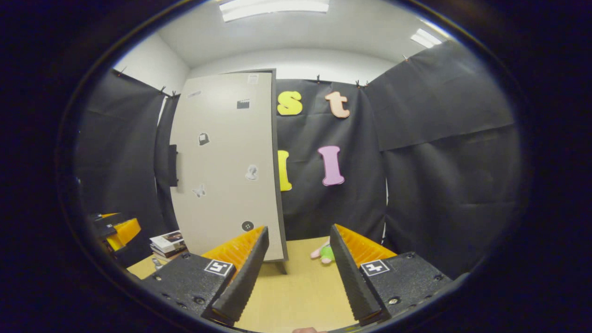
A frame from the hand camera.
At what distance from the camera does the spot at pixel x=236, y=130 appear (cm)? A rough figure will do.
32
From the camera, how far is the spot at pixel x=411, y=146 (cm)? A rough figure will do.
62
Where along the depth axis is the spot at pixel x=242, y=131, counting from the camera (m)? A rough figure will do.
0.32
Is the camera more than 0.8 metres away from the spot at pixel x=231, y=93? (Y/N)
N.
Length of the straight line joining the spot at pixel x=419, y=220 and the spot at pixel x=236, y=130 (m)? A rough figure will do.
0.93
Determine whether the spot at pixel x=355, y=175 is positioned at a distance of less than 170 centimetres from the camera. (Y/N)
Y.
